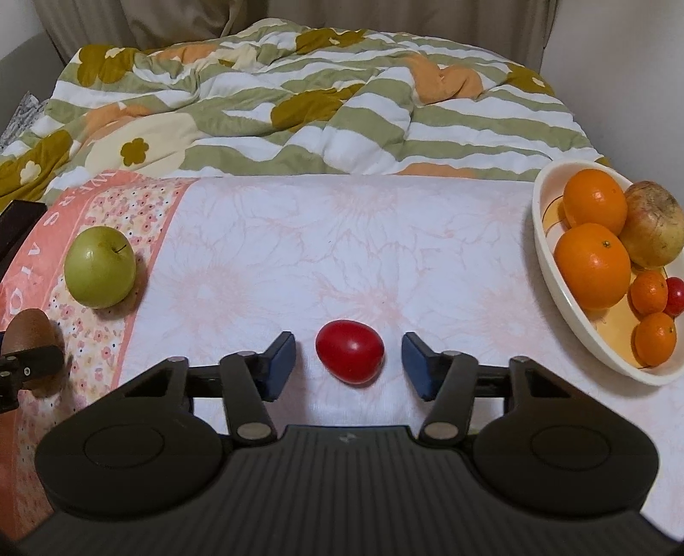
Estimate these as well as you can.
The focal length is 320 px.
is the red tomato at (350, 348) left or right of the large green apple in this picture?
right
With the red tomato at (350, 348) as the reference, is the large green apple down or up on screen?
up
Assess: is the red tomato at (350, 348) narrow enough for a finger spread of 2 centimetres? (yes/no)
no
